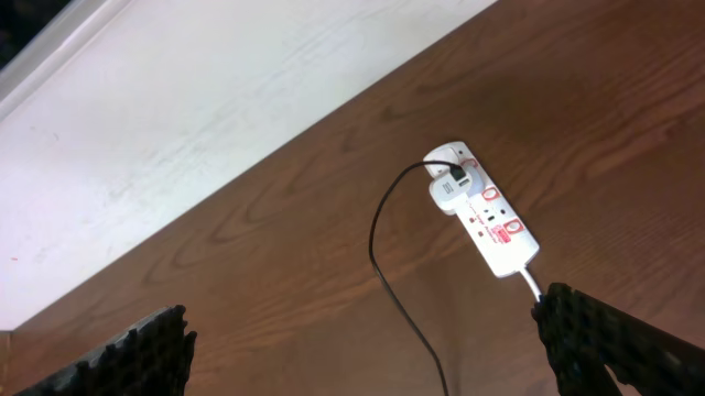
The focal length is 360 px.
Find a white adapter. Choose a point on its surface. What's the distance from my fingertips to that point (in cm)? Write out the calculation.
Where the fingertips would meet: pixel (348, 327), depth ≈ 9.5 cm
White adapter: pixel (468, 197), depth ≈ 48.5 cm
Forward = object depth − fingertip depth = 48.5 − 9.5 = 39.0 cm
Right of the fingertips ≈ 16.2 cm
Down from the fingertips ≈ -3.3 cm
Straight-line distance = √(forward² + right² + down²) = √(39.0² + 16.2² + (-3.3)²) = 42.4 cm
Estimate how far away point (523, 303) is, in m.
0.45
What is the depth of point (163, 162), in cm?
65.2
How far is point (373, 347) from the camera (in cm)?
50.7
